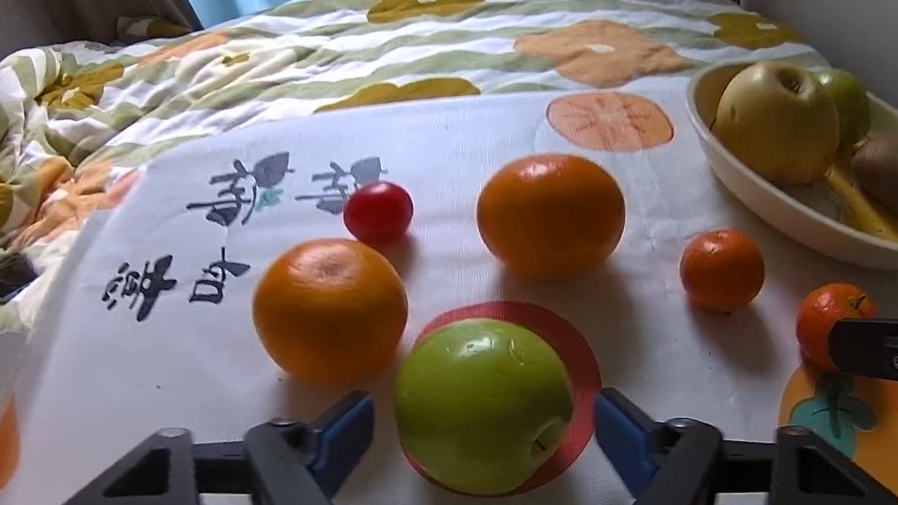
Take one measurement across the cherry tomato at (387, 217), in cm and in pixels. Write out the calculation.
True size ≈ 3.2 cm
Edges: (348, 197), (409, 228)
Size in the image = √((409 − 348)² + (228 − 197)²) = 68 px
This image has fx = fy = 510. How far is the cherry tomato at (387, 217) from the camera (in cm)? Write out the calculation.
Distance from the camera = focal length × true size / size in the image = 510 × 3.2 / 68 = 24.0 cm
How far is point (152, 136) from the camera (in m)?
0.76
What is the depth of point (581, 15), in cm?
90.6
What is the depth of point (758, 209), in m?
0.22
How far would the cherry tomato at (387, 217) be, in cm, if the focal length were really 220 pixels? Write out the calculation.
Distance from the camera = focal length × true size / size in the image = 220 × 3.2 / 68 = 10.4 cm
